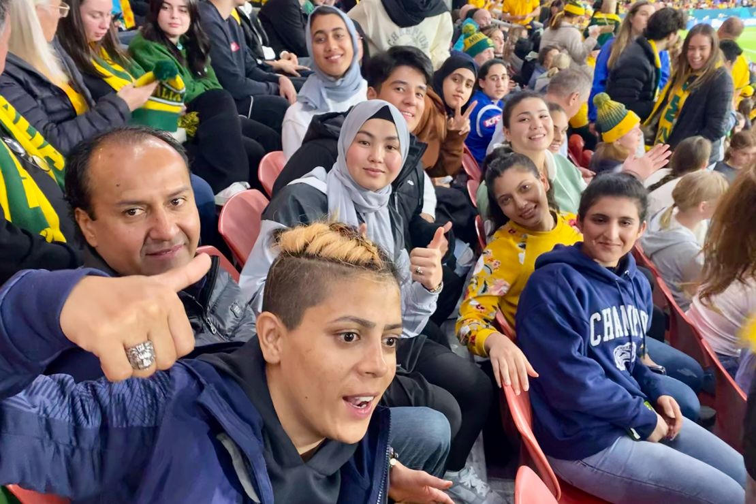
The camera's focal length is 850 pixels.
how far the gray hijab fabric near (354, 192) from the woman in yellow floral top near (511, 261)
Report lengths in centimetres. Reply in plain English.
Roughly 47 centimeters.
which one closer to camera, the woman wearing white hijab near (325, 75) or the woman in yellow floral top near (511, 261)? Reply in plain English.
Looks like the woman in yellow floral top.
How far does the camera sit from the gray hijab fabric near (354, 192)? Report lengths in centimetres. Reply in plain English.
I'd say 225 centimeters.
